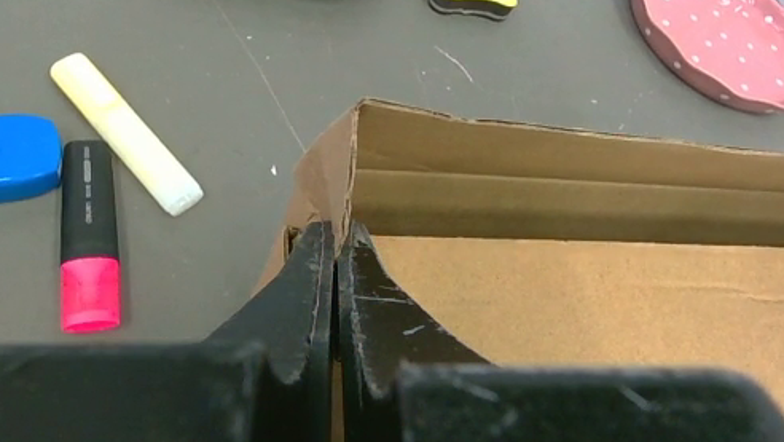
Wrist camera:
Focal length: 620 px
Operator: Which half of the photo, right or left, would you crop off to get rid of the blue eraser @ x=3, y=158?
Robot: Left.
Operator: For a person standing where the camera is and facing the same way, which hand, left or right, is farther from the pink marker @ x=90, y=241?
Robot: Right.
